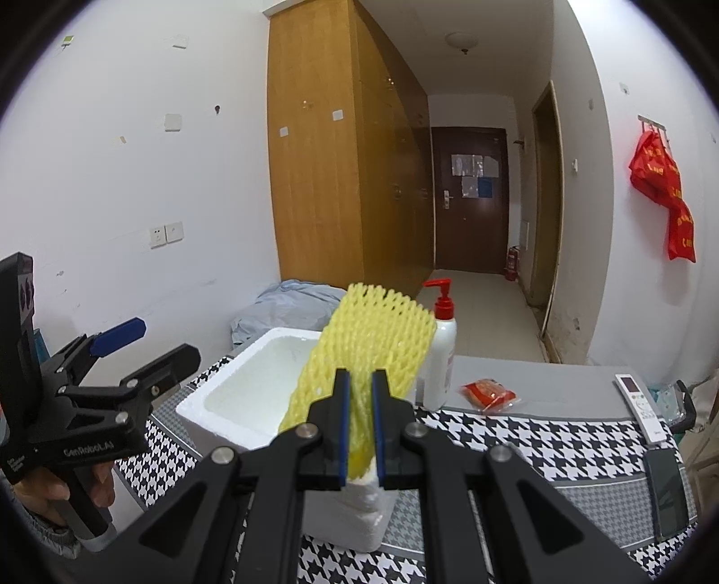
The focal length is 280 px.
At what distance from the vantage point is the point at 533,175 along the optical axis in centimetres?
217.6

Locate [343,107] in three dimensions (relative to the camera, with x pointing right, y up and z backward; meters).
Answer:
(-0.088, 1.042, -1.169)

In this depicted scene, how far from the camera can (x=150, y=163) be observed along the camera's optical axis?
785 millimetres

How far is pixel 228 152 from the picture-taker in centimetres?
116.3

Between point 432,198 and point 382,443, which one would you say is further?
point 432,198

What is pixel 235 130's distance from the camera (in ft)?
3.780

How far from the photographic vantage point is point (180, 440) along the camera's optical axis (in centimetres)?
33.1

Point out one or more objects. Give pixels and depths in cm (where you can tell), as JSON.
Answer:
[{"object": "red packet", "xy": [490, 393], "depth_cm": 37.7}, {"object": "white remote", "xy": [638, 404]}, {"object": "dark phone", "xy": [670, 490]}, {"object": "yellow foam net sleeve", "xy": [369, 342]}]

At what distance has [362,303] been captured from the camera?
164mm

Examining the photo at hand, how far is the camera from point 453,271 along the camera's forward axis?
3.707 meters

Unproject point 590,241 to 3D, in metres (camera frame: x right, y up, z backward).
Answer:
(1.225, 0.341, -1.055)

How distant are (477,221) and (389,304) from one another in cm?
370.5

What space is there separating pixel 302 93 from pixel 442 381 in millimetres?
1622

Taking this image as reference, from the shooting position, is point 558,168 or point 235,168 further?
point 558,168

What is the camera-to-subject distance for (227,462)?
0.201 ft

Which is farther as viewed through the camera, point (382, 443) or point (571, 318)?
point (571, 318)

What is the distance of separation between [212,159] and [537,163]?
2.615m

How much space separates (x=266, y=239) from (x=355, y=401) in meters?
1.611
